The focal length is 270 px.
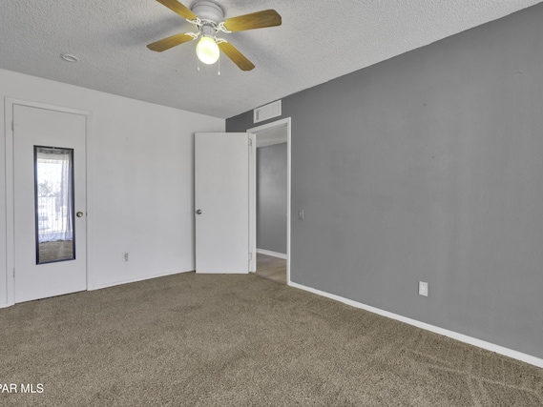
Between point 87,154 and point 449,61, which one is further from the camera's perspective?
point 87,154

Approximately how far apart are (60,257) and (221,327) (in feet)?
7.47

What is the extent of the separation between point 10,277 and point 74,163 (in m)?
1.39

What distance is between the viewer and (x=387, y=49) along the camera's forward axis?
7.85ft

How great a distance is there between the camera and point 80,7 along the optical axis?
196cm

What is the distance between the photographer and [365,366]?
1.87 m

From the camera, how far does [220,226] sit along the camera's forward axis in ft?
13.8

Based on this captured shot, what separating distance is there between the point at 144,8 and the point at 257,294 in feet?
9.52

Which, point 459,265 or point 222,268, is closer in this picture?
point 459,265

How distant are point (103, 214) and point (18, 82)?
64.8 inches

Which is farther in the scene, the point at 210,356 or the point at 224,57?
the point at 224,57

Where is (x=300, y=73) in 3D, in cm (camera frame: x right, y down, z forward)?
(31, -139, 292)

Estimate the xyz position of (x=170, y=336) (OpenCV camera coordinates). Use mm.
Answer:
(-842, 1119, 2339)

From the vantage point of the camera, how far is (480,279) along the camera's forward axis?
2.06 meters

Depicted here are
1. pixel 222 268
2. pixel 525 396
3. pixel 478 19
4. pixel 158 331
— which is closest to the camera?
pixel 525 396

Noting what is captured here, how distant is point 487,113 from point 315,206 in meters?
1.84

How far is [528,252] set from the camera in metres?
1.85

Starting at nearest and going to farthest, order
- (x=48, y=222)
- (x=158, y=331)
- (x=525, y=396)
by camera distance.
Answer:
(x=525, y=396) < (x=158, y=331) < (x=48, y=222)

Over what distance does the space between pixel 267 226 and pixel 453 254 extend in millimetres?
4000

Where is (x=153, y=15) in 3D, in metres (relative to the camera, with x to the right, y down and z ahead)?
(-0.86, -1.37, 2.04)

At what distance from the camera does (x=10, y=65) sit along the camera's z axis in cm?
286

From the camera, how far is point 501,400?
1521 millimetres

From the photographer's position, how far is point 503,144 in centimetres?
194
